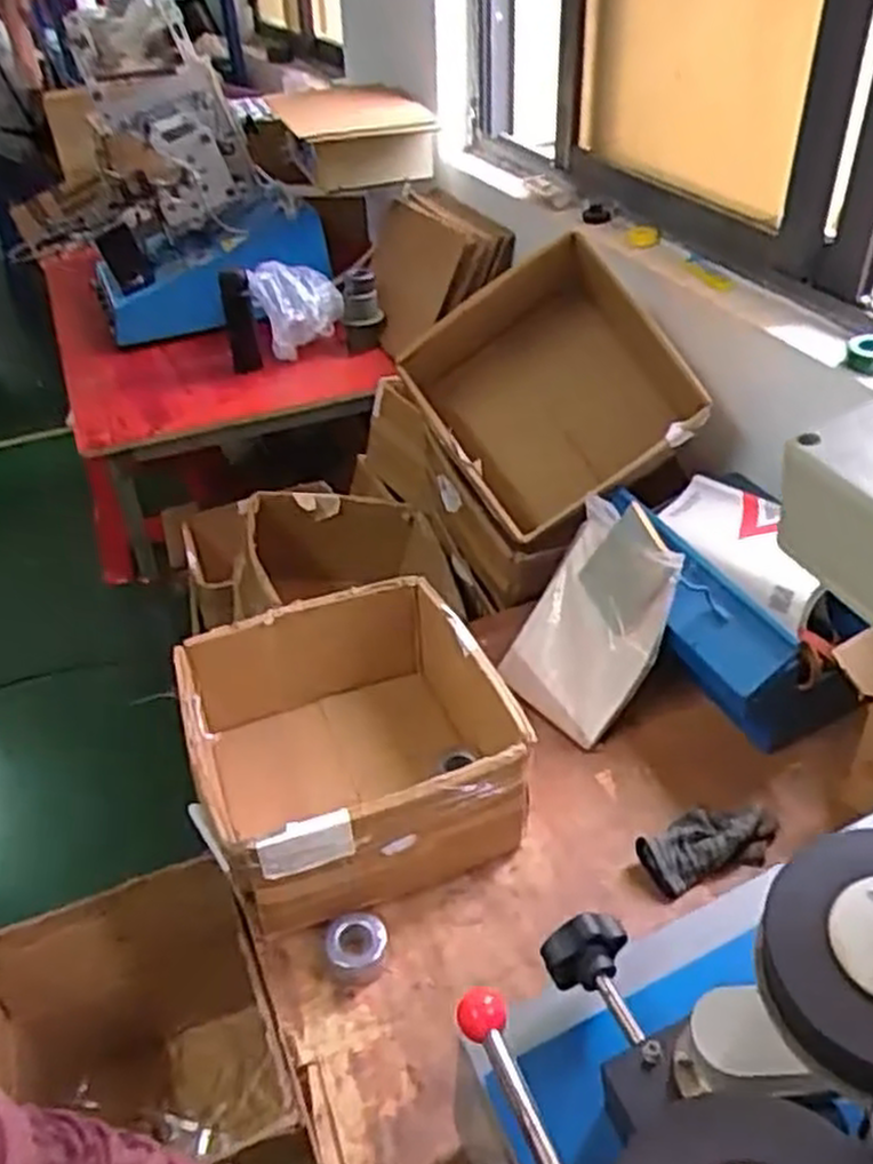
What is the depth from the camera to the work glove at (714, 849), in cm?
100.4
